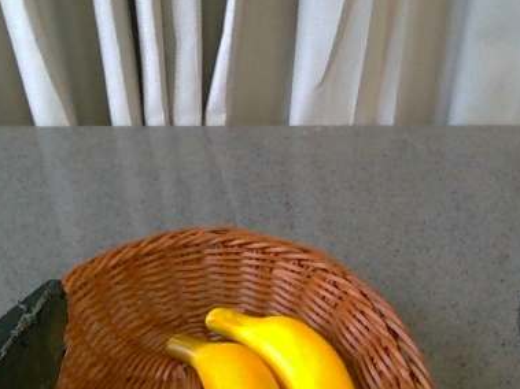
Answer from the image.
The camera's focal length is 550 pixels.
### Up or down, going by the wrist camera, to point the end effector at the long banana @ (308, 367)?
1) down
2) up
1)

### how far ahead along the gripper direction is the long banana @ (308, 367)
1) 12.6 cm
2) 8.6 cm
1)

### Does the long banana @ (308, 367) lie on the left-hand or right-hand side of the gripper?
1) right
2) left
1)

